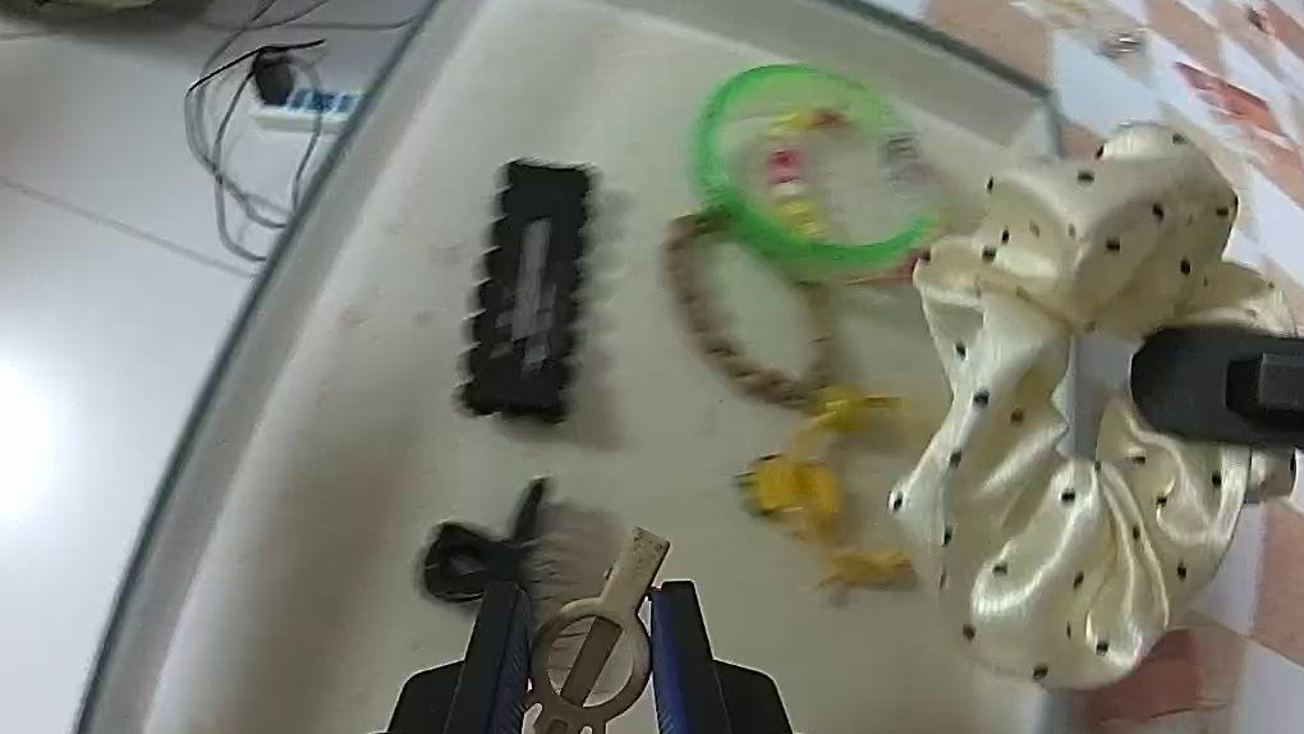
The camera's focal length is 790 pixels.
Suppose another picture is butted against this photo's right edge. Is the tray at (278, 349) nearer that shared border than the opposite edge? no
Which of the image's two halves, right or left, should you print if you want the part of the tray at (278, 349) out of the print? right
